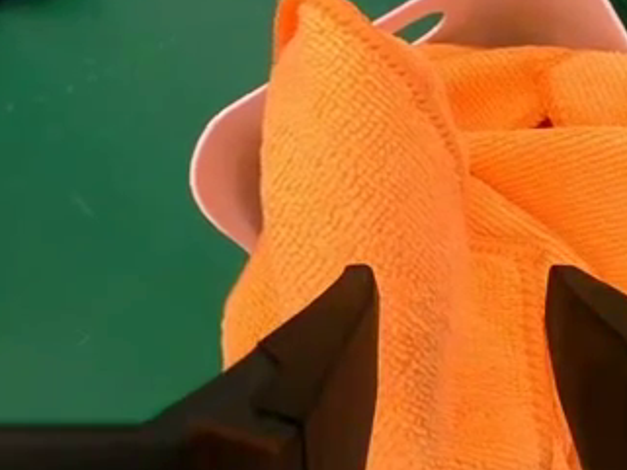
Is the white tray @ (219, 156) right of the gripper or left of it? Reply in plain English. To bring the tool in line with the white tray @ (219, 156), nudge it left.
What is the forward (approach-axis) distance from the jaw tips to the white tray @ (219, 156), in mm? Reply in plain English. Along the gripper's pointing direction, the white tray @ (219, 156) lies ahead of the fingertips by 87 millimeters.
